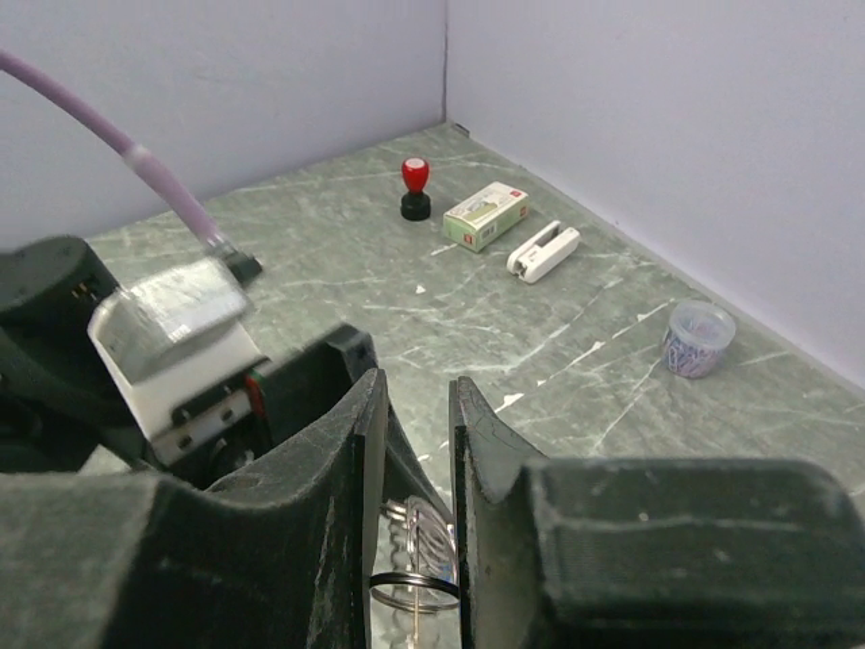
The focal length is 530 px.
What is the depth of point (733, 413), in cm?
50.7
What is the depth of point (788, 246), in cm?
55.3
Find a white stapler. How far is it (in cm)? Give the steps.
Pixel: (538, 256)
Edge pixels: (532, 237), (554, 264)
Size in pixels = √((554 − 532)² + (264 − 237)²) = 35 px
Actual size ≈ 4.3 cm
Depth = focal length × actual size ÷ size in pixels = 530 × 4.3 ÷ 35 = 65.1 cm
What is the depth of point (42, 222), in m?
0.648
